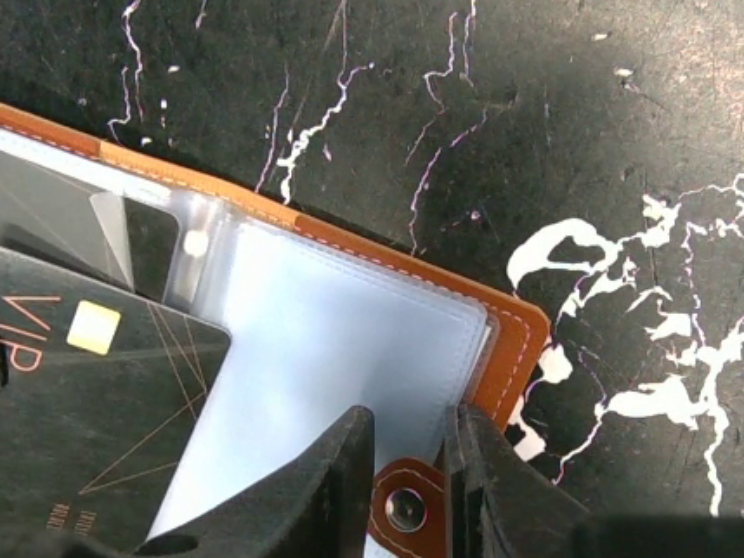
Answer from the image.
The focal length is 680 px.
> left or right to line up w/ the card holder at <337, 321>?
left
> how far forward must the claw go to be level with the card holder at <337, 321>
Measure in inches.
0.6
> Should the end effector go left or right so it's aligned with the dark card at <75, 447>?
left
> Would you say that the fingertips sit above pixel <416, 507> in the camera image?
yes
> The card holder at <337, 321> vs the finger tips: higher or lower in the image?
higher
